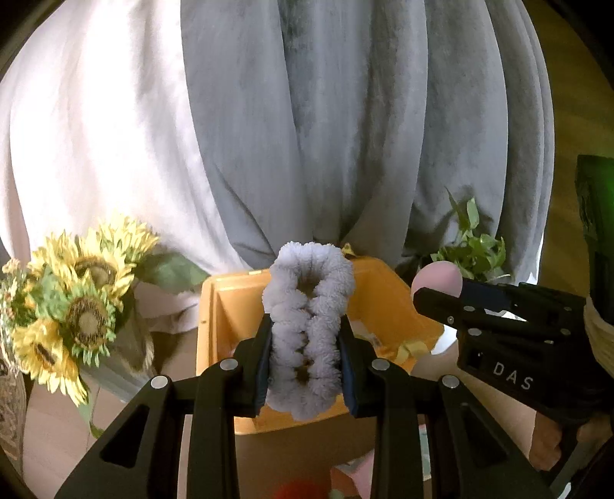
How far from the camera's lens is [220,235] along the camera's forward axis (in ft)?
1.293

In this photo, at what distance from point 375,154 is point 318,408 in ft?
1.089

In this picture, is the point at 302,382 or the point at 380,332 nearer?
the point at 302,382

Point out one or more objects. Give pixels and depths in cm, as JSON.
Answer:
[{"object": "fluffy lavender scrunchie", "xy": [309, 306], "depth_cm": 10.3}, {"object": "open yellow bin", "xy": [219, 302], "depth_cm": 32.9}, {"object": "ball", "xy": [438, 277], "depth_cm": 14.9}]

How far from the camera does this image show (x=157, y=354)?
352mm

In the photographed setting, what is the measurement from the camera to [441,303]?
0.126 meters

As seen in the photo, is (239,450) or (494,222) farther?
(494,222)

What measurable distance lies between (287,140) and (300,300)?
0.233 meters

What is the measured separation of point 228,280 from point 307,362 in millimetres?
269

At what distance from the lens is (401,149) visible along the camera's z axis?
0.900 ft

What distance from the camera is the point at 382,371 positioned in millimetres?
72

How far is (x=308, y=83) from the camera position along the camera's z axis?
0.240 meters

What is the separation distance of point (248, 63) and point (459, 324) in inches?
12.67

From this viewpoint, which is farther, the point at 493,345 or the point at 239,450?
the point at 239,450

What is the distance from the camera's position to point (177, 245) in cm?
32.0

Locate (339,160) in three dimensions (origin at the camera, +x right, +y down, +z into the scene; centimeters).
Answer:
(5.2, -14.7, 32.3)

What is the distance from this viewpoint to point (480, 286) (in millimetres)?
138

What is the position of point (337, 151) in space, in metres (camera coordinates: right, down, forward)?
(0.049, -0.157, 0.312)
